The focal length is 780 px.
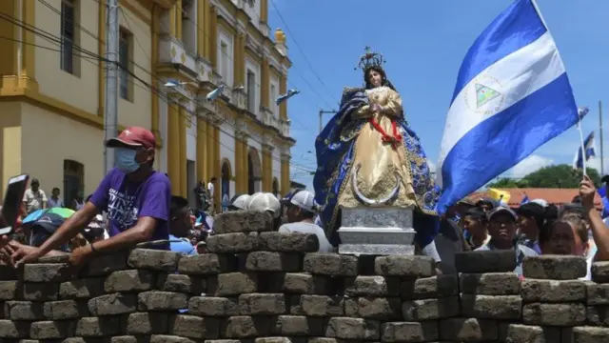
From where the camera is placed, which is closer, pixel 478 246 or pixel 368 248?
pixel 368 248

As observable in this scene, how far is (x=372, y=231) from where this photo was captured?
210 inches

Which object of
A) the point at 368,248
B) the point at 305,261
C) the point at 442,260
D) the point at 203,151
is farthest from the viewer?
the point at 203,151

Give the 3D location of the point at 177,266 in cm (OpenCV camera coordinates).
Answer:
(-74, 55, 452)

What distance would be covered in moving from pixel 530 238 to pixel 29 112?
11800mm

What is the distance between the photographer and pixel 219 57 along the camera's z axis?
1147 inches

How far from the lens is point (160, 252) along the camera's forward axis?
4.46 m

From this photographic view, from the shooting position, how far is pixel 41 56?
16391 mm

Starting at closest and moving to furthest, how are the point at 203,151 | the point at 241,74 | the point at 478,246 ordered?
the point at 478,246 → the point at 203,151 → the point at 241,74

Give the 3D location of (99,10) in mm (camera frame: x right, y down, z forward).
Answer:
(-5073, -3990, 19281)

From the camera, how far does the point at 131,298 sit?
4.48 meters

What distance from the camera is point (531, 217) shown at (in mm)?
6914

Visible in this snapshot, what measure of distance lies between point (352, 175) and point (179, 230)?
1.99 metres

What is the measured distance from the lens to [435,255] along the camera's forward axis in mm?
5973

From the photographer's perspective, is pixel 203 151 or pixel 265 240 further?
pixel 203 151

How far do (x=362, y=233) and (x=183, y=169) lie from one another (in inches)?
774

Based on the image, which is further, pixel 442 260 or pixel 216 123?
pixel 216 123

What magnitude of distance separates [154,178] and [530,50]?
2.68 meters

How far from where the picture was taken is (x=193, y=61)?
25938 mm

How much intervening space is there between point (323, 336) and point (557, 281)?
1278 millimetres

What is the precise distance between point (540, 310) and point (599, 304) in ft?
0.93

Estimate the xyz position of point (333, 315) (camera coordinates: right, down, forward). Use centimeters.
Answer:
(16, 79, 429)

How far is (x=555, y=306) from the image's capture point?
12.6ft
